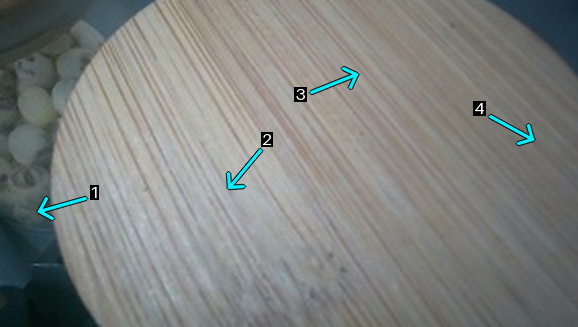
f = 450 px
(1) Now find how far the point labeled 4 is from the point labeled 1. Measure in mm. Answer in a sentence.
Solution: A straight line from the point labeled 1 to the point labeled 4 would be 120 millimetres long.
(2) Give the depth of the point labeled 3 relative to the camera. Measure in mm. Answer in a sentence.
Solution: The depth at the point labeled 3 is 71 millimetres.
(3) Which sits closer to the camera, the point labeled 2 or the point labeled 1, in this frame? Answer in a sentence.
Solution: Of the two, the point labeled 2 and the point labeled 1, the one nearest the camera is the point labeled 2.
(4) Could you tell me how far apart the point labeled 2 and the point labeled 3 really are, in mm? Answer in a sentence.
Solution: Between the point labeled 2 and the point labeled 3, the distance is 27 millimetres.
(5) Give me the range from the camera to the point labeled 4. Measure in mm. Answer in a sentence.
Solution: From the viewpoint of this photo, the point labeled 4 is 68 millimetres away.
